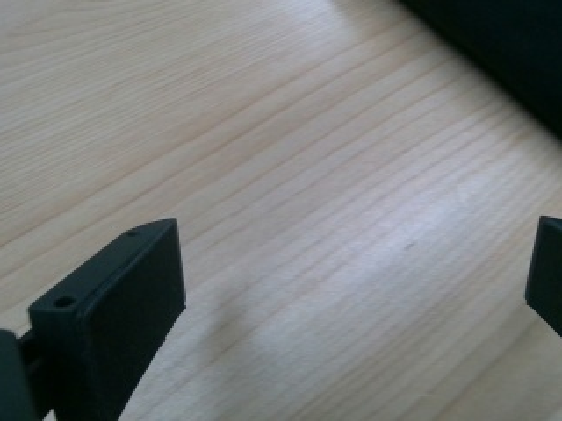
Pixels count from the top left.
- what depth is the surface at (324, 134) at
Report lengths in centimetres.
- Roughly 14.5 cm
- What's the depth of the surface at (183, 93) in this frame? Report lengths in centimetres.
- Roughly 16.0 cm
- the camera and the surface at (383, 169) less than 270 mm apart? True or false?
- True
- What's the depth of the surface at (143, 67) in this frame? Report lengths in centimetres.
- Roughly 17.0 cm
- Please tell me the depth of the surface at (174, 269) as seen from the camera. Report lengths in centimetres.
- Roughly 9.0 cm
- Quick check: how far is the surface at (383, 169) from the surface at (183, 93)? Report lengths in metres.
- Roughly 0.087 m
